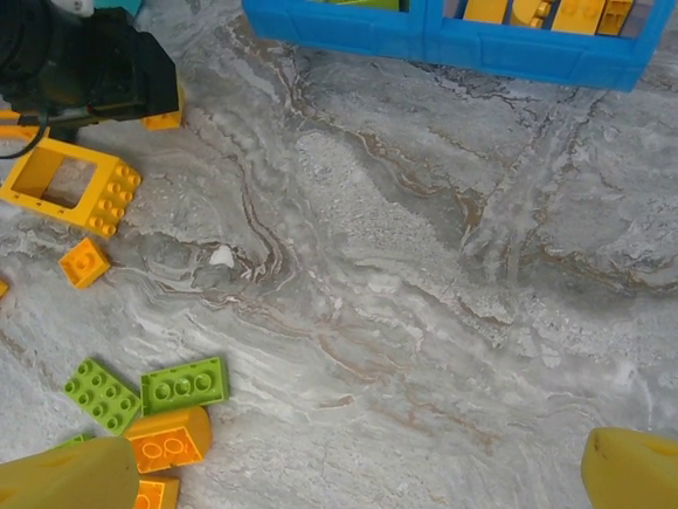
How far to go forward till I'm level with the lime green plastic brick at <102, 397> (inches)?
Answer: 8.0
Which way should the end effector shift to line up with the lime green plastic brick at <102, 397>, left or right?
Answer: left
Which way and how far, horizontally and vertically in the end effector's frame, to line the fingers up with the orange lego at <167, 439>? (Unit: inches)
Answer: left 4.9, down 6.0
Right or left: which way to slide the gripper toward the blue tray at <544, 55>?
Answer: right
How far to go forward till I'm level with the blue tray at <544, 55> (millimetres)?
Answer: 287
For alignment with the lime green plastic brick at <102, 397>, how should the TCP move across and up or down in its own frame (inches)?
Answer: left 7.5, down 6.0
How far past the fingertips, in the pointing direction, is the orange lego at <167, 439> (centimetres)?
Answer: 16.1
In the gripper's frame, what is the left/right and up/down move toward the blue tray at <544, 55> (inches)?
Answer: right 5.3, up 3.1
